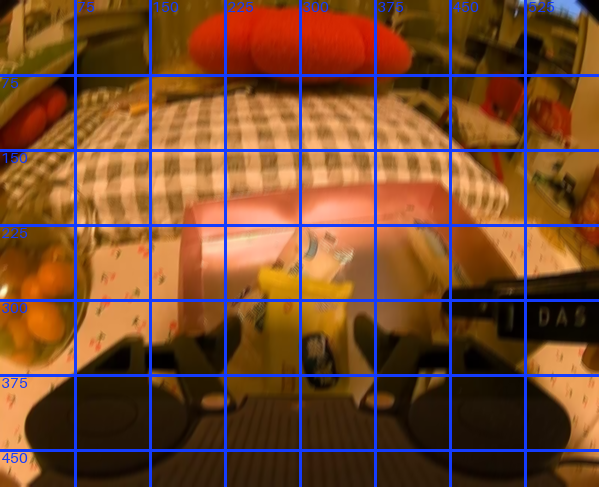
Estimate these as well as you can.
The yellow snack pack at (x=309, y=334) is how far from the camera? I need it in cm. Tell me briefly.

Roughly 14.0cm.

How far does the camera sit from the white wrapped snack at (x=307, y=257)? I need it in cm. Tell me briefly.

Depth: 20.8cm.

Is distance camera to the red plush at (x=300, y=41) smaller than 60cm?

yep

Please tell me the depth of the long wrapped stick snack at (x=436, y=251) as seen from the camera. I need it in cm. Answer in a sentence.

The long wrapped stick snack at (x=436, y=251) sits about 21.4cm away.

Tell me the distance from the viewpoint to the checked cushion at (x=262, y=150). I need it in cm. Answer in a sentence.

I'd estimate 25.0cm.

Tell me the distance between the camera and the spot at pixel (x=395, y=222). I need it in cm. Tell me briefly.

27.7cm from the camera.

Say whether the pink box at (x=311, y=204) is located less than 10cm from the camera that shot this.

nope

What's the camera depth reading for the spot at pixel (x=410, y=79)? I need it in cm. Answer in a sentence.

The camera is 150.2cm from the spot at pixel (x=410, y=79).

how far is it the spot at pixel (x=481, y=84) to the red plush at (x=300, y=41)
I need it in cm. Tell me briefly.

204.0cm or so.

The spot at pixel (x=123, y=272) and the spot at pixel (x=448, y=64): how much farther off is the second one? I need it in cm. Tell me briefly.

Around 119.5cm, I think.

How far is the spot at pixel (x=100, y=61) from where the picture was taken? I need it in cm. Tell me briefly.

Approximately 40.0cm.

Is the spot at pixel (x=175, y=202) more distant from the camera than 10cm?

yep

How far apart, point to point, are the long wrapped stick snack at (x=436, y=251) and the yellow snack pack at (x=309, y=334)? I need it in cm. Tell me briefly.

Close to 14.1cm.

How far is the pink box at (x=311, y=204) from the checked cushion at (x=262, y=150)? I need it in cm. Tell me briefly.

Straight line: 7.0cm.

